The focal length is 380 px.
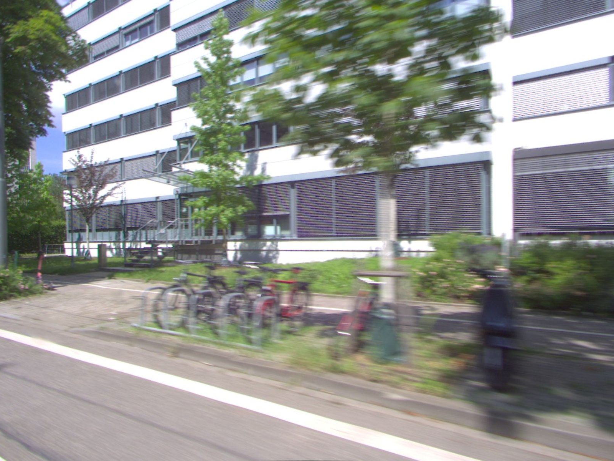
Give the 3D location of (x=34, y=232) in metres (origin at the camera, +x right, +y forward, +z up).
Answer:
(-24.92, 34.44, -0.23)

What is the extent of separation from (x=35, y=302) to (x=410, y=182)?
1290 centimetres

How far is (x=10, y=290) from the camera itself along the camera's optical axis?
1058 centimetres

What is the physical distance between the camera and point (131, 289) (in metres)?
11.3

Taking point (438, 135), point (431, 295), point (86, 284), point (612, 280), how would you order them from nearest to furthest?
point (438, 135) < point (612, 280) < point (431, 295) < point (86, 284)

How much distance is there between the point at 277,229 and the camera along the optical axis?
61.0 ft

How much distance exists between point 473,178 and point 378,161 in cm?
1080

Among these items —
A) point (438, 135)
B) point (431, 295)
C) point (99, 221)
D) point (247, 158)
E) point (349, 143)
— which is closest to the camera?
point (438, 135)

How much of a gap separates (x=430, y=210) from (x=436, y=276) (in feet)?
21.0

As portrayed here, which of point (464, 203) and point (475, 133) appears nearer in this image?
point (475, 133)

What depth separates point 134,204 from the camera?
89.2ft

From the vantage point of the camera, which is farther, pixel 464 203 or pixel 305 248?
pixel 305 248

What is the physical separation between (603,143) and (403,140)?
12285mm

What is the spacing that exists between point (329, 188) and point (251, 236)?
487cm

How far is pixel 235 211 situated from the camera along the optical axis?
1492cm

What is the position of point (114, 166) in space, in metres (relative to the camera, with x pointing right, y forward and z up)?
(-12.52, 24.56, 3.98)

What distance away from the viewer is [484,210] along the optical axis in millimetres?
13513

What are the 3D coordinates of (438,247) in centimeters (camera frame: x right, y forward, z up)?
(365, 1043, -46)

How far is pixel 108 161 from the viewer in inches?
1043

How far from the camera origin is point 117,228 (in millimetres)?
28379

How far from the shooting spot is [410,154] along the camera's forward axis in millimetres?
4485

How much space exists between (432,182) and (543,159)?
3.94 meters

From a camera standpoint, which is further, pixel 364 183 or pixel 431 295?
pixel 364 183
